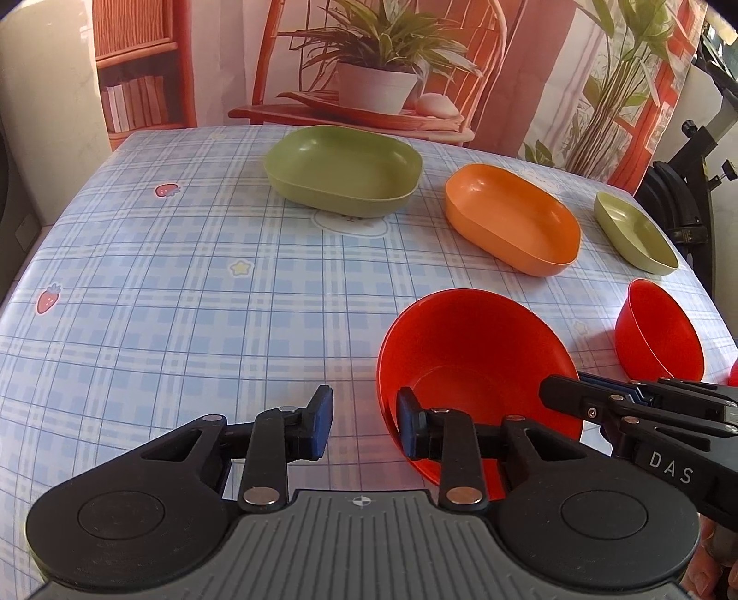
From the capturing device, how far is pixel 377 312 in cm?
24.2

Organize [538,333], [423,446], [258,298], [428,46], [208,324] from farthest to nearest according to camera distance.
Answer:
1. [428,46]
2. [258,298]
3. [208,324]
4. [538,333]
5. [423,446]

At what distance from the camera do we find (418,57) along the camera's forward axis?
468 mm

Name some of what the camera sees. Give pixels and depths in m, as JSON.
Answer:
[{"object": "orange plate", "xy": [511, 218], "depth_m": 0.341}, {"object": "table", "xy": [184, 300], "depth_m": 0.221}, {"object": "light green plate", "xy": [634, 231], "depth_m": 0.413}, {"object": "red bowl", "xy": [474, 369], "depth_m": 0.208}]

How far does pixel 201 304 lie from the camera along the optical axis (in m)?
0.221

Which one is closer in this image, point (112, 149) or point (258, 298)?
point (258, 298)

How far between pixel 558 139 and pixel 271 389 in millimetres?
769

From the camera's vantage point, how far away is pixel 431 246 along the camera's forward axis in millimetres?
296

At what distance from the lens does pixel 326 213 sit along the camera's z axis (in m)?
0.303

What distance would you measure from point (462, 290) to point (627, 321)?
17.1 centimetres

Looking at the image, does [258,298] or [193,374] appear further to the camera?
[258,298]

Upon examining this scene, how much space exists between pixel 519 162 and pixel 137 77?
68.3 cm

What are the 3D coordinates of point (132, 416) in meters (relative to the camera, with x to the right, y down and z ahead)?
(-0.136, 0.062, 0.165)

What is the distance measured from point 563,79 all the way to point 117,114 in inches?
34.51

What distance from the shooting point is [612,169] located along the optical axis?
63.6cm

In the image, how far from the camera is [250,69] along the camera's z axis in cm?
46.2

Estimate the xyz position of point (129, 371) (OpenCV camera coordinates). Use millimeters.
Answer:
(-147, 37, 181)

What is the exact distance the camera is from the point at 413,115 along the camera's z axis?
562 millimetres
